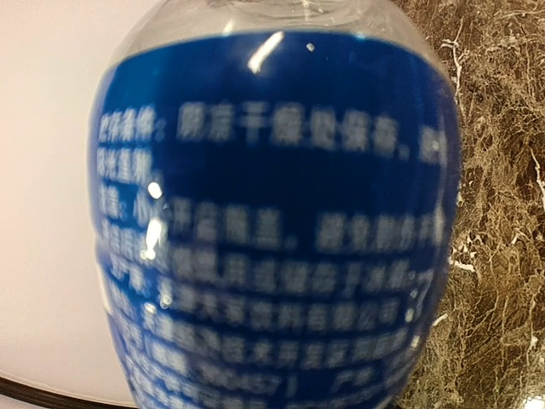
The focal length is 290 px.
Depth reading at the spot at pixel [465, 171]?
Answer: Approx. 26.7 centimeters
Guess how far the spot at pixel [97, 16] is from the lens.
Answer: Approx. 48.0 centimeters
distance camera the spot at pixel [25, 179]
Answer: Approx. 43.5 centimeters
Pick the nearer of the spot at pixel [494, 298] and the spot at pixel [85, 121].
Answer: The spot at pixel [494, 298]
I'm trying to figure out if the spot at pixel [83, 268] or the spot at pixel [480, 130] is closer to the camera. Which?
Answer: The spot at pixel [480, 130]
